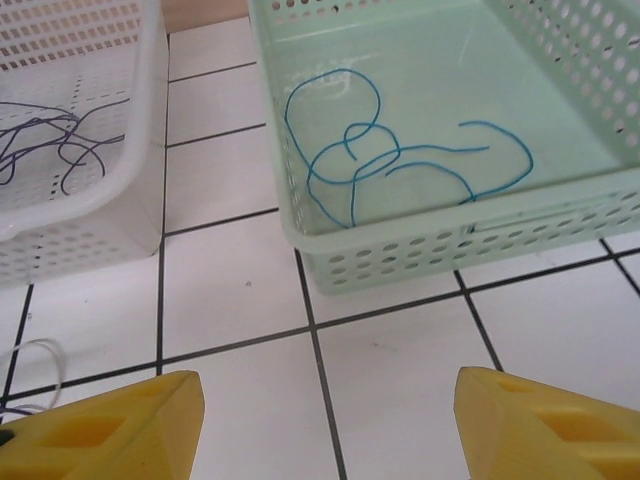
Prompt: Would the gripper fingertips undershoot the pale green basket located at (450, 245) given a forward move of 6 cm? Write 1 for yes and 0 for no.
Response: 1

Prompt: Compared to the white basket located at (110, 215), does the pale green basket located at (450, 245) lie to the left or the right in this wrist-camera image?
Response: Right

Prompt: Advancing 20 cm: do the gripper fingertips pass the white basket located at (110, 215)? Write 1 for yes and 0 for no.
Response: 1

